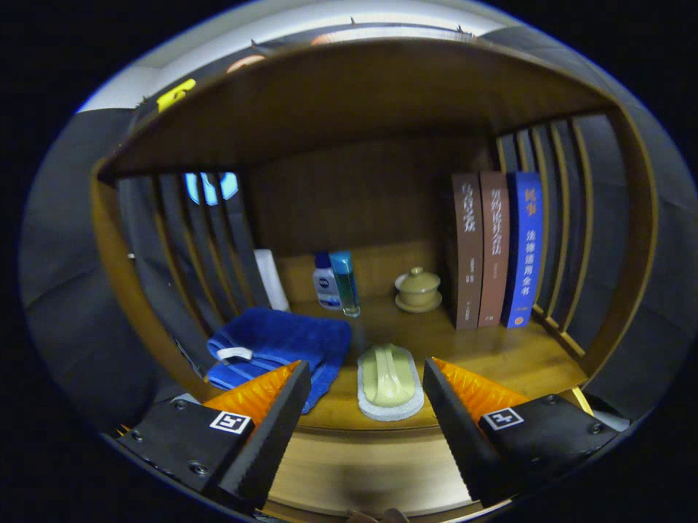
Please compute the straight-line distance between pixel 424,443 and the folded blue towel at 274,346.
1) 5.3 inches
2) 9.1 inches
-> 2) 9.1 inches
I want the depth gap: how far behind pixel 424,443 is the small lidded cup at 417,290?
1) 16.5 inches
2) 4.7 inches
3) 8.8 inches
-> 3) 8.8 inches
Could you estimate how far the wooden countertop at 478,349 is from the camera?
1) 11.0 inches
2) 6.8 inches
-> 1) 11.0 inches
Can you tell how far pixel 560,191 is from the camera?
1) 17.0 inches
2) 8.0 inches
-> 2) 8.0 inches
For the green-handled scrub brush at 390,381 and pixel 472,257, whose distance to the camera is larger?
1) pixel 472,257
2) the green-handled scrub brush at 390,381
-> 1) pixel 472,257
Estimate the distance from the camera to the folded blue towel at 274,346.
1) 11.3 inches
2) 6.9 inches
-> 1) 11.3 inches
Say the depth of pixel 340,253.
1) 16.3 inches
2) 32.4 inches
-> 1) 16.3 inches
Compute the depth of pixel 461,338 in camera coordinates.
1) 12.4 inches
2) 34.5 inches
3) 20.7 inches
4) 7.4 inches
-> 1) 12.4 inches
